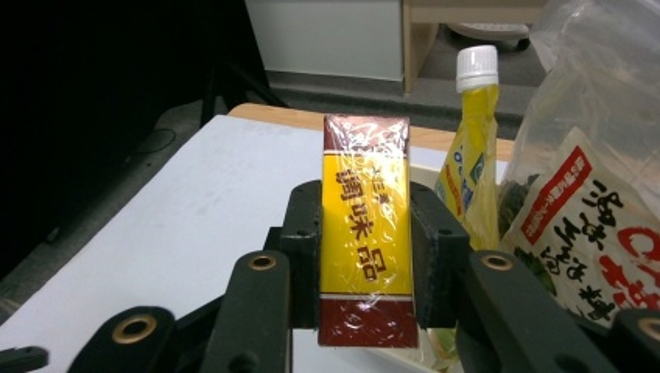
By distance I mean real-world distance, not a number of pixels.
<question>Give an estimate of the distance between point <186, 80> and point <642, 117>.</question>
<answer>171.5cm</answer>
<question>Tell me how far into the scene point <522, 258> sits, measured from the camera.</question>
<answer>21.6cm</answer>
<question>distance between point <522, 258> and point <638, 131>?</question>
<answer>10.5cm</answer>
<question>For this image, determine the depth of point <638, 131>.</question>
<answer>13.7cm</answer>
